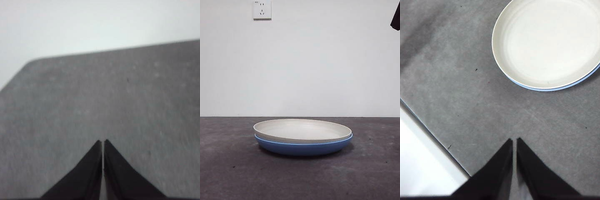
Question: How far is the blue plate located at (560, 89) away from the white plate located at (552, 41)? A rough figure will do.
Answer: around 10 cm

Question: What distance separates the white plate located at (552, 41) from the camera? A rough figure will do.
Answer: around 34 cm

Question: Does the blue plate located at (560, 89) appear closer to the camera than the spot at (496, 163) in this picture?
Answer: no

Question: The spot at (427, 51) is how far from the camera? A rough figure will do.
Answer: around 45 cm

Question: What's the camera's distance to the spot at (502, 175)? A rough figure will do.
Answer: around 8 cm

Question: The spot at (486, 63) or the spot at (433, 11), which one's closer?
Answer: the spot at (486, 63)

